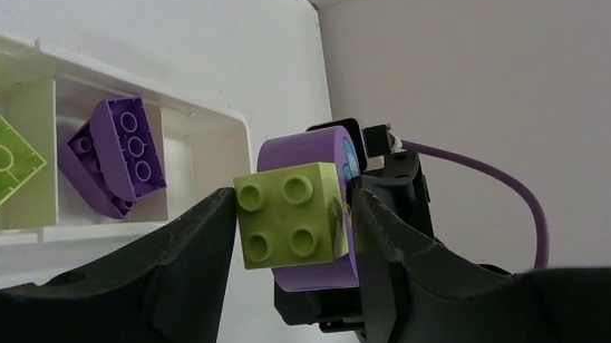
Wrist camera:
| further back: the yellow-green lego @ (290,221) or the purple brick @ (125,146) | purple brick |
